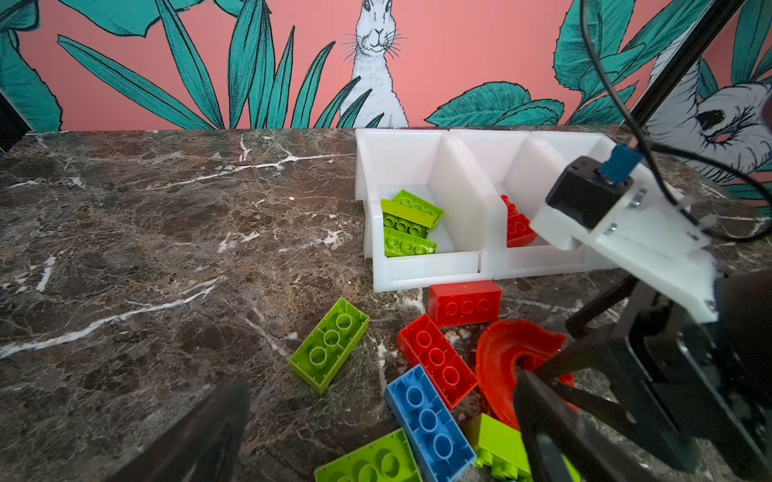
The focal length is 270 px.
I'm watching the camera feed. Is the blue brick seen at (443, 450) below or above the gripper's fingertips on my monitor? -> The blue brick seen at (443, 450) appears below the gripper's fingertips in the image.
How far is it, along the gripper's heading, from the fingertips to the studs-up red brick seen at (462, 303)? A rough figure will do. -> That'd be 132 millimeters.
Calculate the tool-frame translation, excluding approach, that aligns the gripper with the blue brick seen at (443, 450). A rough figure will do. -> It needs 46 millimeters right and 119 millimeters down.
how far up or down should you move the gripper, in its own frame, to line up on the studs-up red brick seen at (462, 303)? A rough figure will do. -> Go 78 millimeters down.
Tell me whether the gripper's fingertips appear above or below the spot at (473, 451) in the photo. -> In the photo, the gripper's fingertips are above the spot at (473, 451).
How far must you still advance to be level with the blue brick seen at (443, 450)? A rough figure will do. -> About 40 millimeters, forward only.
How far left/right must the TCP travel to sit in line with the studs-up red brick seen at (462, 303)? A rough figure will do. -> Close to 80 millimeters right.
